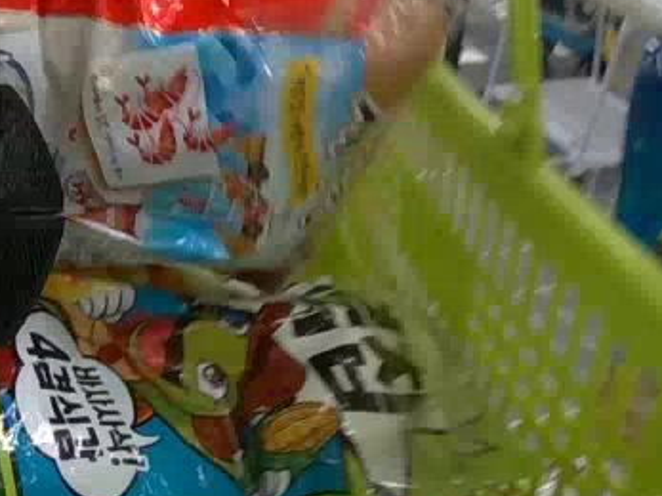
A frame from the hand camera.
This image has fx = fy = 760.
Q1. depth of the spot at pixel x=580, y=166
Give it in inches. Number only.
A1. 87.1

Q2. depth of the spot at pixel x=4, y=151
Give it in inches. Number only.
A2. 5.9

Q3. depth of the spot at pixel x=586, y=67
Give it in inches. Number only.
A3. 105.4

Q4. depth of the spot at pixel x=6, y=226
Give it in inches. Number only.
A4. 5.9

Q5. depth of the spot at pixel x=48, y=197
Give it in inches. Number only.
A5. 6.4

